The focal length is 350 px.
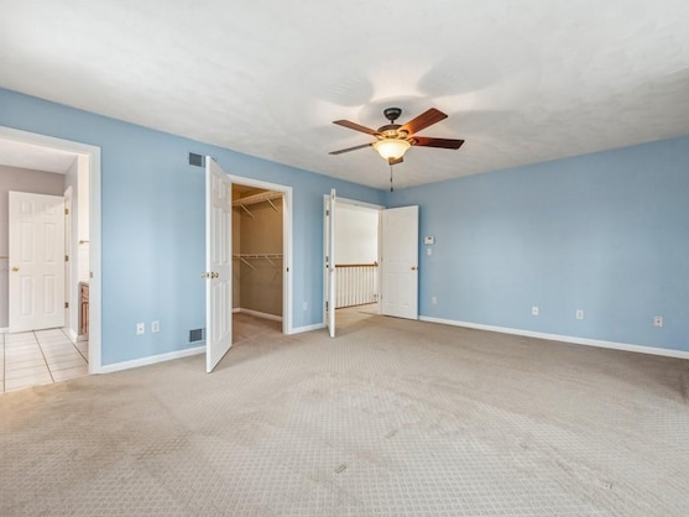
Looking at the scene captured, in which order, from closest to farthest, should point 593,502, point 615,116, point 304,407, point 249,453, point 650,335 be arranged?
1. point 593,502
2. point 249,453
3. point 304,407
4. point 615,116
5. point 650,335

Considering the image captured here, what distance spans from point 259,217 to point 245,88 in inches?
158

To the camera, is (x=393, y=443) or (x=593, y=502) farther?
(x=393, y=443)

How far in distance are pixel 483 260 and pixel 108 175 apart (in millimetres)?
4907

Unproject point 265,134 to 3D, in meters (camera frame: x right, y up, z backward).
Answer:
(-0.83, 1.31, -3.65)

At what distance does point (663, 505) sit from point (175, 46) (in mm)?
3501

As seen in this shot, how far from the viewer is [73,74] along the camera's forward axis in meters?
2.47

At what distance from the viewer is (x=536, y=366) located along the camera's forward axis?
3.51m

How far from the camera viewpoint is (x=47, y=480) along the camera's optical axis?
65.9 inches

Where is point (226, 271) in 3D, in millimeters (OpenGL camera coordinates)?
(-1363, -149, -4018)

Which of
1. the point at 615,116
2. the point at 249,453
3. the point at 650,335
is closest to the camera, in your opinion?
the point at 249,453

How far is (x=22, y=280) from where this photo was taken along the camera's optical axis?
4867mm

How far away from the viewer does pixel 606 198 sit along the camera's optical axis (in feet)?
14.2

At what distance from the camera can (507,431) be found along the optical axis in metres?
2.21

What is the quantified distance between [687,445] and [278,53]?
342 cm

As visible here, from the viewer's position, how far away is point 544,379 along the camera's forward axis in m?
3.16

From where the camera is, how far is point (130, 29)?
1994mm

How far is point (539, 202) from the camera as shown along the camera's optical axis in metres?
4.84

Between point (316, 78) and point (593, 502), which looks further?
point (316, 78)

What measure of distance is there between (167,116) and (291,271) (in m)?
2.44

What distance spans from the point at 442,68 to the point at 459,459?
2447mm

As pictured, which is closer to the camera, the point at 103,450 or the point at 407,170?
the point at 103,450

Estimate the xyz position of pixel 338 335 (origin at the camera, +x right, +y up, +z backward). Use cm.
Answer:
(-9, -106, -480)
